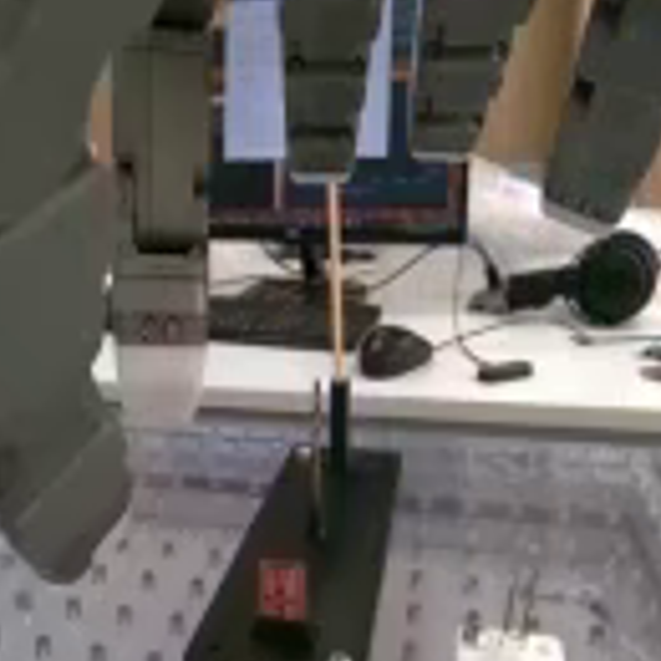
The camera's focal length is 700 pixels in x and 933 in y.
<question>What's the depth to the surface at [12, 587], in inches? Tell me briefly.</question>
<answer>The surface at [12, 587] is at a depth of 12.0 in.</answer>
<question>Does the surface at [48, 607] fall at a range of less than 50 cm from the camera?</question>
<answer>Yes</answer>
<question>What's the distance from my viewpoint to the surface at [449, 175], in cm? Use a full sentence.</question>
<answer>The surface at [449, 175] has a depth from the camera of 104.6 cm.</answer>
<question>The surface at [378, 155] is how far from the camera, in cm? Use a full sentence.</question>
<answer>The range from the camera to the surface at [378, 155] is 108.0 cm.</answer>
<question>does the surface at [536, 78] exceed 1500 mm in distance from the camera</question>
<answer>Yes</answer>
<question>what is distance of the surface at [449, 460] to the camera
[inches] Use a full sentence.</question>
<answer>The surface at [449, 460] lies at roughly 17.0 in from the camera.</answer>
